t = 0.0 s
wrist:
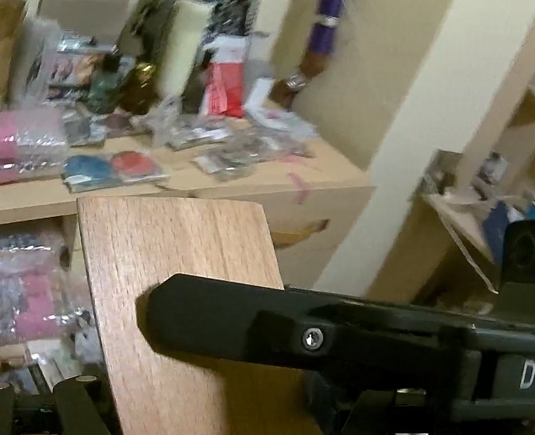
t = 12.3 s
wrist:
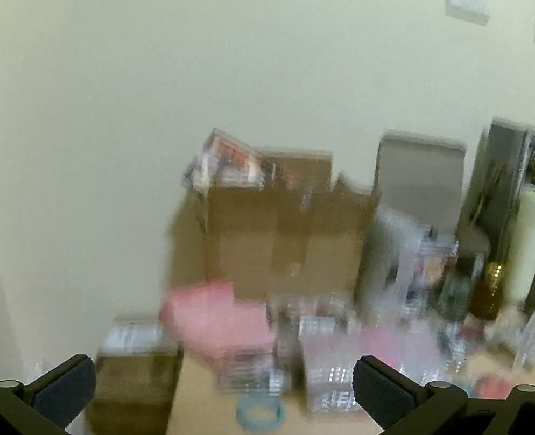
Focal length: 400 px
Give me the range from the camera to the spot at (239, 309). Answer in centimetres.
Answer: about 45.7 centimetres
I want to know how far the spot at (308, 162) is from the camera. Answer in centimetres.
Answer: about 61.4 centimetres
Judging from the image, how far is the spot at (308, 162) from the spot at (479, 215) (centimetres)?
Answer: about 29.2 centimetres
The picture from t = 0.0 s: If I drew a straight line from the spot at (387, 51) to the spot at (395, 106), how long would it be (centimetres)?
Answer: about 11.5 centimetres
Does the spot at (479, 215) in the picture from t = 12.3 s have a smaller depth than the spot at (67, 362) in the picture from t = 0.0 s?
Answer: no
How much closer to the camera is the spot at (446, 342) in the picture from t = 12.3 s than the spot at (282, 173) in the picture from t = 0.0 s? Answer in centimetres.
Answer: 15.6 centimetres
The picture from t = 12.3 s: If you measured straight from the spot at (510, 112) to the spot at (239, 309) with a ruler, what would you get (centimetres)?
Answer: about 56.9 centimetres
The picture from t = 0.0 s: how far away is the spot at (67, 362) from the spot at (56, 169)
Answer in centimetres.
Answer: about 19.9 centimetres
